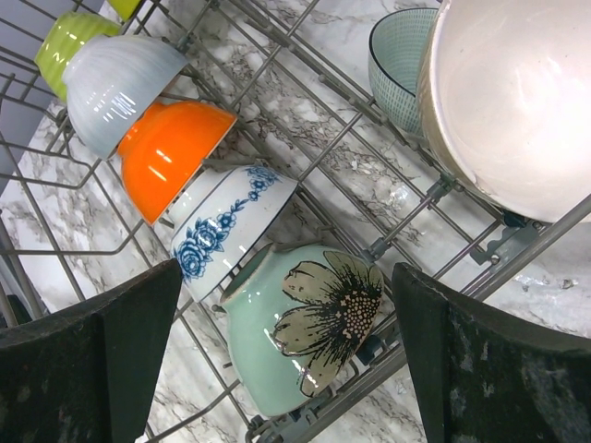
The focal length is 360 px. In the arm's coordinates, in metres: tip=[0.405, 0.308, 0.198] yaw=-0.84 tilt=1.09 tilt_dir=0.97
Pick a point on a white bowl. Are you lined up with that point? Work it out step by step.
White bowl: at (226, 208)
Spot straight below the gripper: (335, 274)
Error right in the image ≈ -0.067 m
Error up in the image ≈ 0.044 m
Image right, in the arm's axes = (cos(yaw), sin(yaw)) = (cos(-0.84), sin(-0.84)) = (0.667, -0.745)
Image up, in the arm's axes = (-sin(yaw), cos(yaw)) = (0.745, 0.667)
Move = error right * image right + error up * image up = -0.067 * (0.667, -0.745) + 0.044 * (0.745, 0.667) = (-0.012, 0.079) m
Target = tip + move = (0.405, 0.308) + (-0.012, 0.079) = (0.393, 0.387) m
Distance to move = sqrt((-0.012)^2 + 0.079^2) = 0.080 m
Lined up (within 0.02 m)? 0.080 >= 0.02, so no
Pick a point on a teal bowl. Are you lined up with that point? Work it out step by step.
Teal bowl: at (399, 37)
Spot straight below the gripper: (335, 274)
Error right in the image ≈ 0.039 m
Error up in the image ≈ 0.165 m
Image right, in the arm's axes = (cos(yaw), sin(yaw)) = (cos(-0.84), sin(-0.84)) = (0.667, -0.745)
Image up, in the arm's axes = (-sin(yaw), cos(yaw)) = (0.745, 0.667)
Move = error right * image right + error up * image up = 0.039 * (0.667, -0.745) + 0.165 * (0.745, 0.667) = (0.149, 0.081) m
Target = tip + move = (0.405, 0.308) + (0.149, 0.081) = (0.554, 0.389) m
Distance to move = sqrt(0.149^2 + 0.081^2) = 0.170 m
Lined up (within 0.02 m)? 0.170 >= 0.02, so no
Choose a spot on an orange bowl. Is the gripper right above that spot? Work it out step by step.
Orange bowl: at (162, 149)
Spot straight below the gripper: (335, 274)
Error right in the image ≈ -0.125 m
Error up in the image ≈ 0.093 m
Image right, in the arm's axes = (cos(yaw), sin(yaw)) = (cos(-0.84), sin(-0.84)) = (0.667, -0.745)
Image up, in the arm's axes = (-sin(yaw), cos(yaw)) = (0.745, 0.667)
Move = error right * image right + error up * image up = -0.125 * (0.667, -0.745) + 0.093 * (0.745, 0.667) = (-0.014, 0.155) m
Target = tip + move = (0.405, 0.308) + (-0.014, 0.155) = (0.391, 0.463) m
Distance to move = sqrt((-0.014)^2 + 0.155^2) = 0.156 m
Lined up (within 0.02 m)? 0.156 >= 0.02, so no
